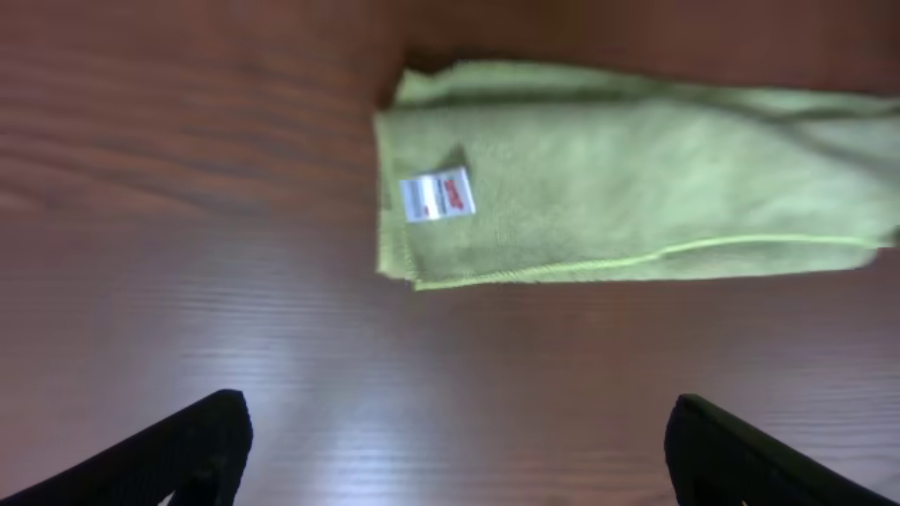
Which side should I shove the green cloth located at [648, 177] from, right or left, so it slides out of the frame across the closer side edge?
left
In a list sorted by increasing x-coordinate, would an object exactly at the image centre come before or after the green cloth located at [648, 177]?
before
